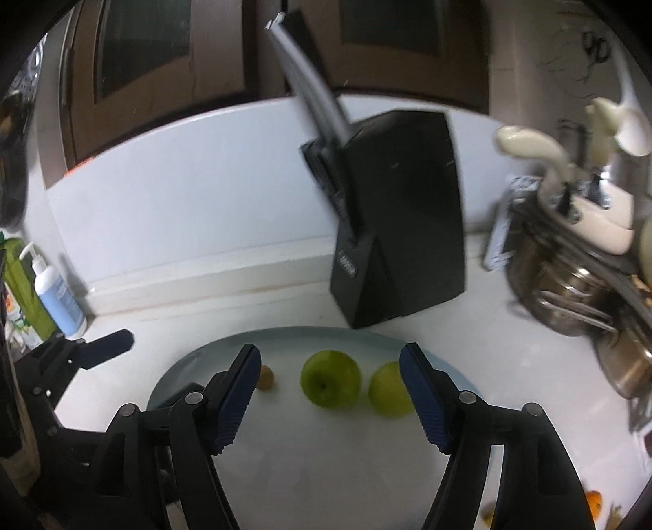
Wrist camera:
Guess how far the black knife block at pixel <399, 228> is from the lens. In cm, please. -> Approximately 21.8 centimeters.
Verify: the point at <396, 228> has smaller depth from the camera than the pale grey plate at pixel <285, 449>. -> nope
What's the distance between the black knife block at pixel <399, 228> and the apples at pixel <331, 383>? In cm, please. -> Just about 14.5 centimeters.
How far from the camera would you say the apples at pixel <331, 383> is? In cm, please. -> I'd estimate 18.0 centimeters.
